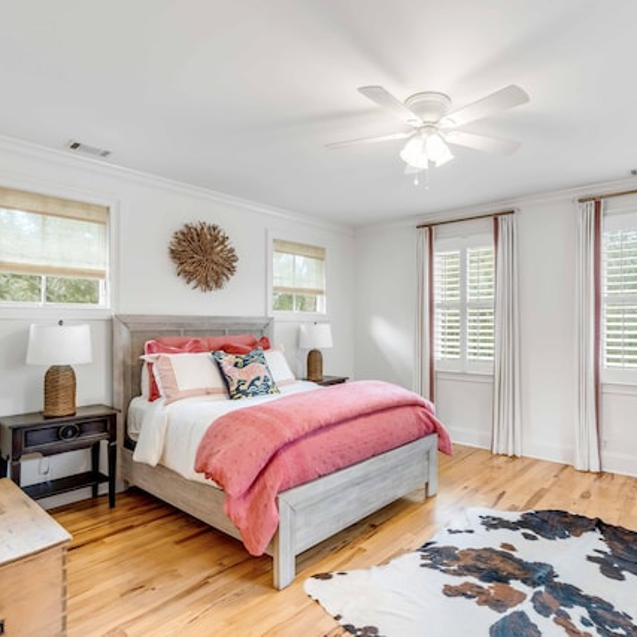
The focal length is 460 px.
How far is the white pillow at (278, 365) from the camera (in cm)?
414.1
